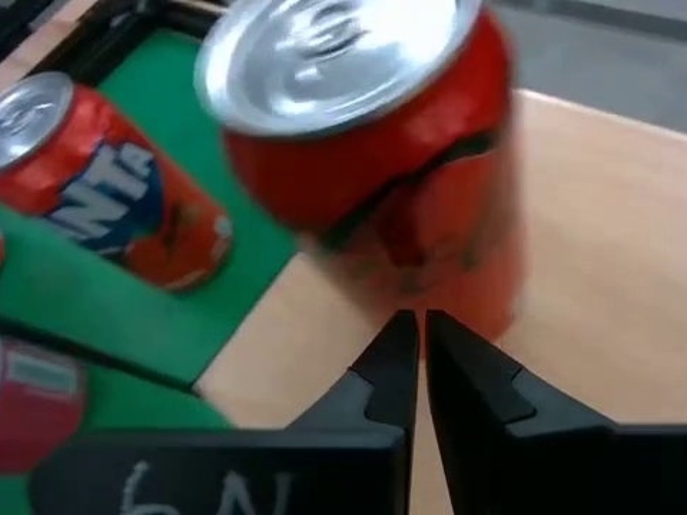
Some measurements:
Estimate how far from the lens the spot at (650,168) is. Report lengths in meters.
0.176
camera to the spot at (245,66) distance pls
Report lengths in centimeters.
10.5
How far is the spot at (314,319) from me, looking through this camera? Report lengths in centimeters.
20.2
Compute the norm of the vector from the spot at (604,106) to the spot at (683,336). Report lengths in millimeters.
1240
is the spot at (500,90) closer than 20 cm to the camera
Yes
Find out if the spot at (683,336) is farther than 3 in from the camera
Yes
